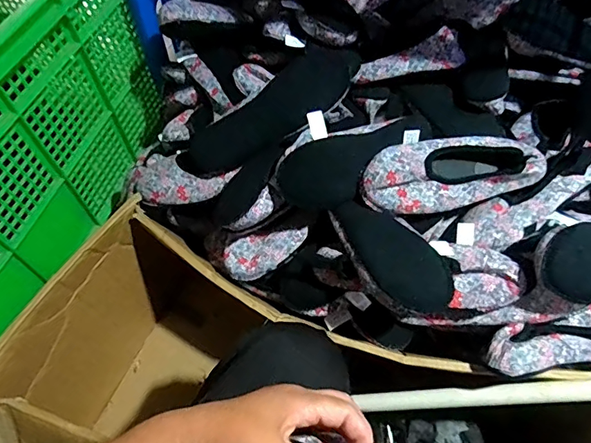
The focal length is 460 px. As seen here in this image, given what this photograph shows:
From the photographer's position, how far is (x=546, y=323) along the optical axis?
58.0 centimetres

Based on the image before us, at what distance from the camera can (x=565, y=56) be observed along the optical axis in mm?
743

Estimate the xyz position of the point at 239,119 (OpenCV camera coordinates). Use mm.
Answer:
(-84, -153, 700)

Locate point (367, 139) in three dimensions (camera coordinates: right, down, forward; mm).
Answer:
(107, -122, 693)

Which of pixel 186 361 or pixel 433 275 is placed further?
pixel 186 361

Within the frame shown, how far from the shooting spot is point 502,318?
1.903 feet

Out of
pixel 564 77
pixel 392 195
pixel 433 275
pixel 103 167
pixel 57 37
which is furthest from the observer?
pixel 103 167

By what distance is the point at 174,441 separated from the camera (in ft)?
1.112

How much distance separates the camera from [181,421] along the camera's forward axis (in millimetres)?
345

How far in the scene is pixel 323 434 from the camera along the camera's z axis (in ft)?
1.387

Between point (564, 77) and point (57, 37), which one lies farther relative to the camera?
point (564, 77)

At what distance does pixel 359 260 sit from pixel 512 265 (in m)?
0.185

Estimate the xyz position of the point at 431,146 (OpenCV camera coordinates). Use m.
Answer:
(0.183, -0.100, 0.623)

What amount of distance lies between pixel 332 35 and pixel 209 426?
60.1 cm

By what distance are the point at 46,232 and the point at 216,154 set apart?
0.977 ft

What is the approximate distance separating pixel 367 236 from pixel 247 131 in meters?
0.258

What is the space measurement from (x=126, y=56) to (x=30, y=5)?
23.4 centimetres

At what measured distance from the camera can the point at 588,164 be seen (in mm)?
639

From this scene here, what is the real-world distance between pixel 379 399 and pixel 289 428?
0.360m

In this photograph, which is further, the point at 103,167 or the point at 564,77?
the point at 103,167

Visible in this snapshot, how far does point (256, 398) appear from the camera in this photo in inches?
13.95

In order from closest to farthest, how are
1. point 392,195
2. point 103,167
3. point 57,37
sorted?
point 392,195, point 57,37, point 103,167

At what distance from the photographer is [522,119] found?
29.83 inches
